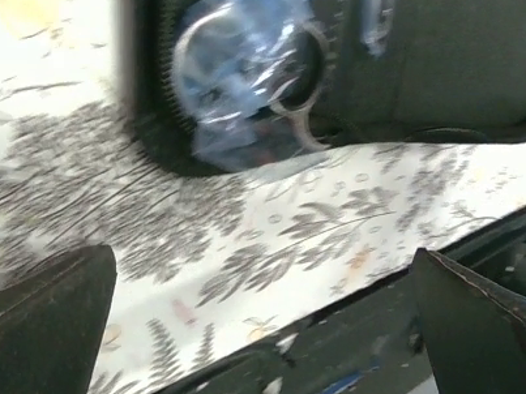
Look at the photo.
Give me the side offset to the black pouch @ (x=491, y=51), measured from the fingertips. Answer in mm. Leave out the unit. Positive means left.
-88
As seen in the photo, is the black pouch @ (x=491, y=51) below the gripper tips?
no
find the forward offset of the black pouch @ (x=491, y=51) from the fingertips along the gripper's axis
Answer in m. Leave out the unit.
0.09
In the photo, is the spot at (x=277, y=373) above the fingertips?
no
